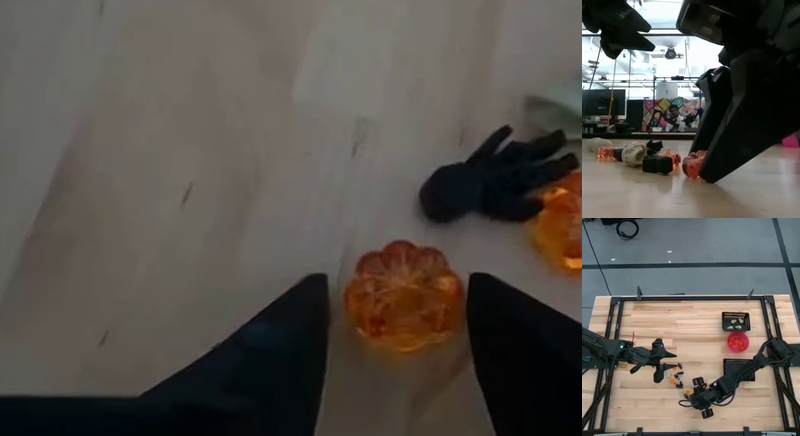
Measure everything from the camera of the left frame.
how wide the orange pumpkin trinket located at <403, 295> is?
Approximately 2.3cm.
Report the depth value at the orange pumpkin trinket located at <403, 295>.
Approximately 9.8cm.
